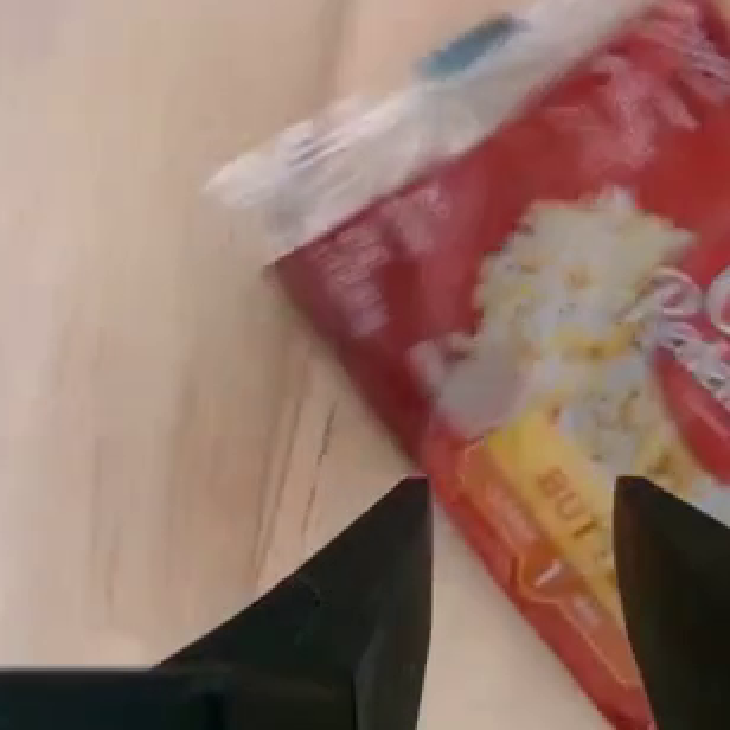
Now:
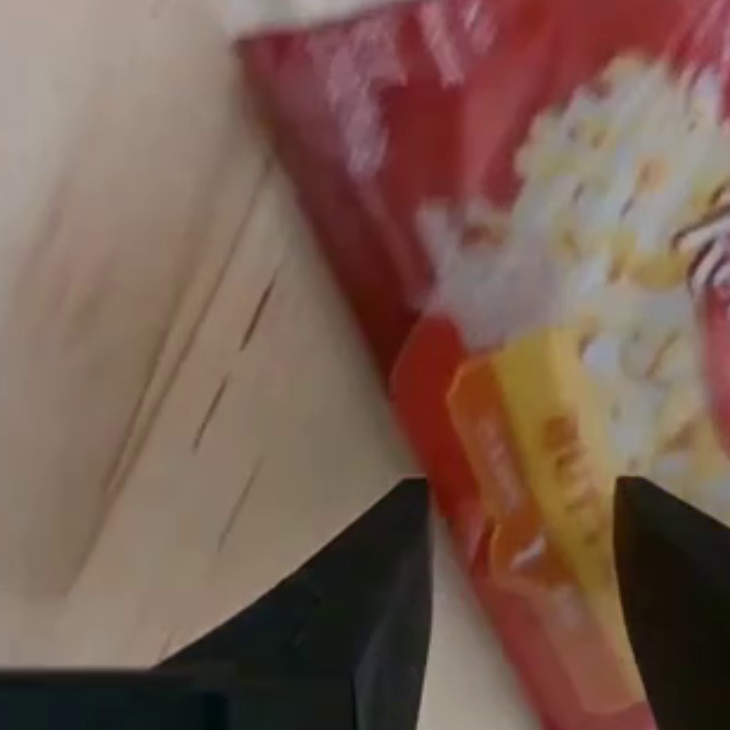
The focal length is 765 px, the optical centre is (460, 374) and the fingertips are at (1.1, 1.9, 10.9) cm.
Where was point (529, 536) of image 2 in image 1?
[547, 561]
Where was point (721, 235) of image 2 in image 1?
[657, 305]
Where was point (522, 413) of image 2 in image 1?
[519, 474]
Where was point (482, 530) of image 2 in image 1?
[509, 561]
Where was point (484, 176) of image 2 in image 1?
[454, 314]
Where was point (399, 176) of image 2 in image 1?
[395, 328]
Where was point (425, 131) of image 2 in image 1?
[406, 293]
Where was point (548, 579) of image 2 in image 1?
[569, 590]
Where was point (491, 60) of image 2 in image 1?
[447, 227]
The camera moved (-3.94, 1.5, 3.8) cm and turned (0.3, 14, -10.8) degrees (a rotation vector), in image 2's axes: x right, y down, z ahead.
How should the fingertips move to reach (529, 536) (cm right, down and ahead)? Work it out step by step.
Match in image 1: (547, 561)
Lens distortion: small
With the camera's turn undone = (547, 561) rotated by (-0.3, -14, 10.8) degrees = (323, 562)
Shift in x = 323 − 529 = -206 px
Pixels from centre = 323 − 460 = -137 px
Depth = (focal length × move right − pixels from centre × move ahead) ÷ shift = (765 × (-3.94) − (-137) × 3.8) ÷ (-206) = (-3014.1 − (-520.6)) ÷ (-206) = -2493.5 ÷ (-206) = 12.1 cm
Right of the camera = (x − centre x) × depth ÷ focal length = (529 − 460) × 12.1 ÷ 765 = 1.1 cm
Down from the camera = (y − centre y) × depth ÷ focal length = (536 − 374) × 12.1 ÷ 765 = 2.6 cm
Offset = (right, down, depth) − fingertips = (1.1, 2.6, 12.1) − (1.1, 1.9, 10.9) = (0.0, 0.7, 1.2) cm
Is that point where the fingertips would close? maybe
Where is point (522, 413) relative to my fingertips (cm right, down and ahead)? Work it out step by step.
Match in image 1: (519, 474)
Lens distortion: small
With the camera's turn undone = (519, 474) rotated by (-0.3, -14, 10.8) degrees = (311, 471)
Shift in x = 311 − 522 = -211 px
Pixels from centre = 311 − 460 = -149 px
Depth = (focal length × move right − pixels from centre × move ahead) ÷ shift = (765 × (-3.94) − (-149) × 3.8) ÷ (-211) = (-3014.1 − (-566.2)) ÷ (-211) = -2447.9 ÷ (-211) = 11.6 cm
Right of the camera = (x − centre x) × depth ÷ focal length = (522 − 460) × 11.6 ÷ 765 = 0.9 cm
Down from the camera = (y − centre y) × depth ÷ focal length = (413 − 374) × 11.6 ÷ 765 = 0.6 cm
Offset = (right, down, depth) − fingertips = (0.9, 0.6, 11.6) − (1.1, 1.9, 10.9) = (-0.2, -1.3, 0.7) cm
Is that point where the fingertips would close? maybe
